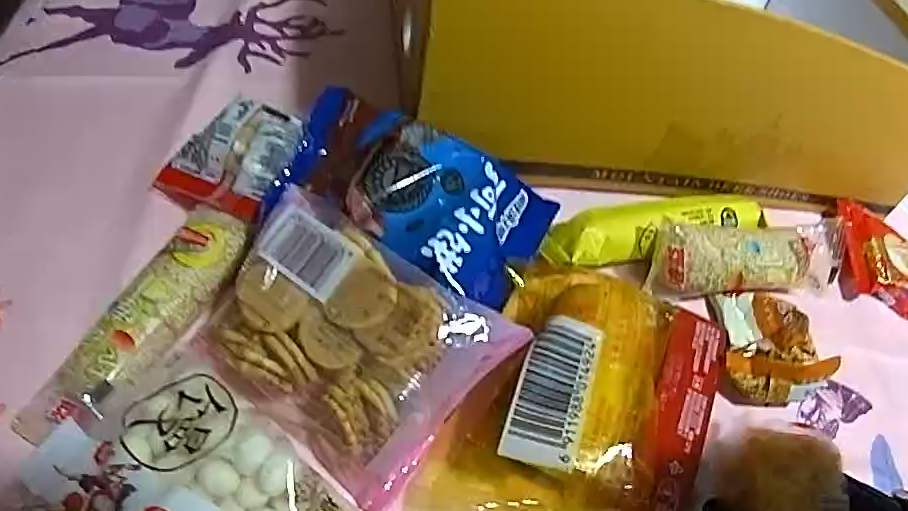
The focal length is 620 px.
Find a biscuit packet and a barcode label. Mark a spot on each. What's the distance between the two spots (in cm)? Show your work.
Biscuit packet: pixel (356, 353), depth ≈ 20.6 cm
Barcode label: pixel (556, 376), depth ≈ 20.3 cm
Gap in the image plane ≈ 6.8 cm
Depth gap = 20.6 - 20.3 = 0.3 cm
Distance = √(gap in the image plane² + depth gap²) = √(6.8² + 0.3²) = 6.8 cm
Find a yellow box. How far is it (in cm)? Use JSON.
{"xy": [556, 33], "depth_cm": 20.8}
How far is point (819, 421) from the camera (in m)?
0.241
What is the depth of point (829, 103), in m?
0.228
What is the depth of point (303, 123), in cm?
26.0
